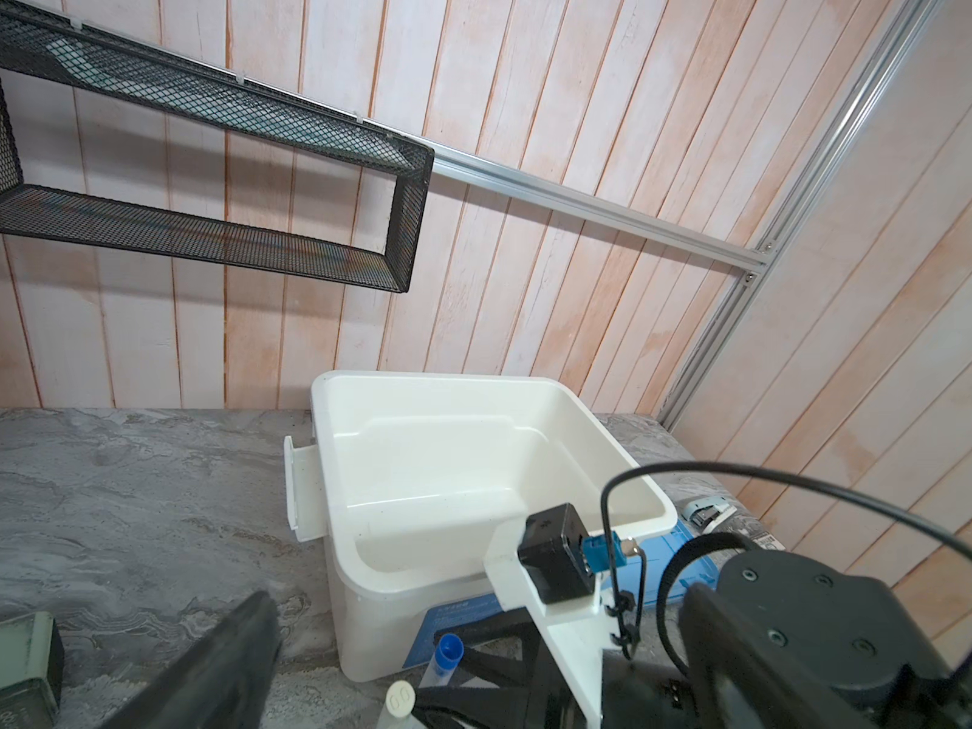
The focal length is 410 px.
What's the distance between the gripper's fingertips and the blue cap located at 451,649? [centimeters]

about 19.9 cm

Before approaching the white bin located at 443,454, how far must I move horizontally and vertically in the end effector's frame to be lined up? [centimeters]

left by 3.9 cm and down by 23.3 cm

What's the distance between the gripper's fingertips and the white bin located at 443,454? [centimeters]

about 43.8 cm

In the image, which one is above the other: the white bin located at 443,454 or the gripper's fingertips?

the white bin located at 443,454

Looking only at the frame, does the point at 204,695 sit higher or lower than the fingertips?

lower

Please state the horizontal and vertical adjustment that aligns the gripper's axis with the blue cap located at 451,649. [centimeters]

left by 1.5 cm and down by 17.3 cm

